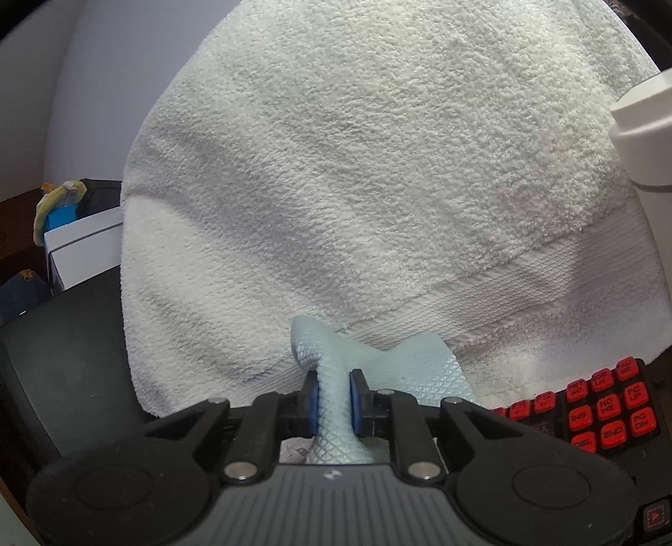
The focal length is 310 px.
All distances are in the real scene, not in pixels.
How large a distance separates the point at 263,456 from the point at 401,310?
0.608 feet

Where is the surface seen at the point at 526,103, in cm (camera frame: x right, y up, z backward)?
(11.9, 12.3, -13.4)

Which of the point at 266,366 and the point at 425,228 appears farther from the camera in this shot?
the point at 266,366

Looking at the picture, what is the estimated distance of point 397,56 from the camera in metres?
0.16

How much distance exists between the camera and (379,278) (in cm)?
22.6

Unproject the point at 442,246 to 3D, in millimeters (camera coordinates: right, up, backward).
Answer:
(77, 41, -208)

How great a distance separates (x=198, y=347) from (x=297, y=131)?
0.22 m

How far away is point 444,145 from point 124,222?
0.36 meters

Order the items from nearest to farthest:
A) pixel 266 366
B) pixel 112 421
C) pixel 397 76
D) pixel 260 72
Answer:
pixel 397 76 → pixel 260 72 → pixel 266 366 → pixel 112 421

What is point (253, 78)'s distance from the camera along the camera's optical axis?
7.65 inches

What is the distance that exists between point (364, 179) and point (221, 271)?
16.0 cm

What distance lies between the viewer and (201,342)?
0.28 metres

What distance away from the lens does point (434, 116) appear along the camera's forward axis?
0.577 ft

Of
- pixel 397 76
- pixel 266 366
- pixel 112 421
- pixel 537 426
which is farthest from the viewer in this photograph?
pixel 112 421

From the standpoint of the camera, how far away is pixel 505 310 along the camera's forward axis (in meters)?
0.20

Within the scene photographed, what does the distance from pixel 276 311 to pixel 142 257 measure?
0.559ft

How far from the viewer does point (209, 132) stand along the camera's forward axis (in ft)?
0.73

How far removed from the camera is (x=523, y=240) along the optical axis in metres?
0.17

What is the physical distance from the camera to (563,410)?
0.472ft

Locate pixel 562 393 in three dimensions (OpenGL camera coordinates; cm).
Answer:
(14.9, -5.8, -15.5)

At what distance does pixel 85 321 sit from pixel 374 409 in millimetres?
471

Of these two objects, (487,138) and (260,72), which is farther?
(260,72)

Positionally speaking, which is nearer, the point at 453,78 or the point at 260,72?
the point at 453,78
